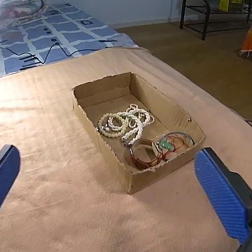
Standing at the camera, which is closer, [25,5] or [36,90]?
[36,90]

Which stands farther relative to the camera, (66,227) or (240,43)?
(240,43)

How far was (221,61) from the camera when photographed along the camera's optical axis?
60.37 inches

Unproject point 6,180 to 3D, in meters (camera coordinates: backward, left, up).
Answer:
(-0.099, 0.060, -0.031)

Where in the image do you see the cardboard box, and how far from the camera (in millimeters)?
[179, 116], 445 millimeters

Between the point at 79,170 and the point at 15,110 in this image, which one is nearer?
the point at 79,170

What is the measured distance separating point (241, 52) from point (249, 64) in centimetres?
15.7

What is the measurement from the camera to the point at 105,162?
407mm

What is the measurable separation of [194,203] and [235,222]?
29.9 centimetres

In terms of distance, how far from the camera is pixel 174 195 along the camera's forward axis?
364 mm

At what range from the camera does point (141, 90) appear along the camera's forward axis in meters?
0.526

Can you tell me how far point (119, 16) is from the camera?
1.878m

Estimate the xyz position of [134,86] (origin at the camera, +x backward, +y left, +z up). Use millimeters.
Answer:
(-544, -22, 98)

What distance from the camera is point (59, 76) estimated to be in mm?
616

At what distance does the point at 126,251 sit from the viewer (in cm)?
28.8

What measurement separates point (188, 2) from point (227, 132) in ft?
6.507

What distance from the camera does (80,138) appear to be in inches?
17.70

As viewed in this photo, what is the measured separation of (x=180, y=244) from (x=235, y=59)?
1.666 meters
